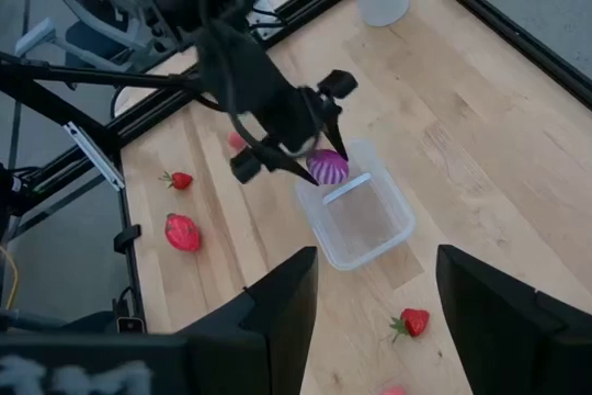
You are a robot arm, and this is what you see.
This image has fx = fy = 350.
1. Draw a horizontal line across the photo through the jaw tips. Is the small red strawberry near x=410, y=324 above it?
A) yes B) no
B) no
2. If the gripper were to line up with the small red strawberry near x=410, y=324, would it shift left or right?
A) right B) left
A) right
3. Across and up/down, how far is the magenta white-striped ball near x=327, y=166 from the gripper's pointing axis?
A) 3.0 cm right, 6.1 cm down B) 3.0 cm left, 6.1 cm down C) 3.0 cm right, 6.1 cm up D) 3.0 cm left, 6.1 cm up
B) 3.0 cm left, 6.1 cm down
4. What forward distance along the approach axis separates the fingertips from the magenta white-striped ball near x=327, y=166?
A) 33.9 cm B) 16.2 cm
A) 33.9 cm
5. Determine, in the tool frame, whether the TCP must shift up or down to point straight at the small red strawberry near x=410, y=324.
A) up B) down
B) down
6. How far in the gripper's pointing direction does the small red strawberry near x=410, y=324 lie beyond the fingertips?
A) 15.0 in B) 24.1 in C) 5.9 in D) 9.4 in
D) 9.4 in
